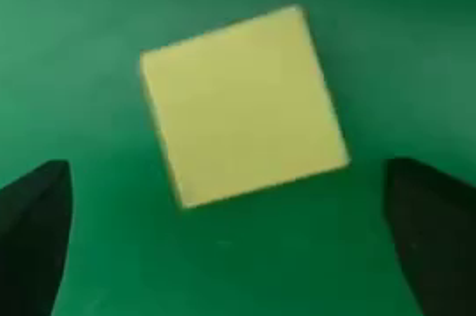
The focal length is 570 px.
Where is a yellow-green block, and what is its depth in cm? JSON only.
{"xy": [248, 127], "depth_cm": 10.2}
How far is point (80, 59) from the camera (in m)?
0.128
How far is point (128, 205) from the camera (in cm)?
12.4
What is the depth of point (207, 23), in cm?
12.1
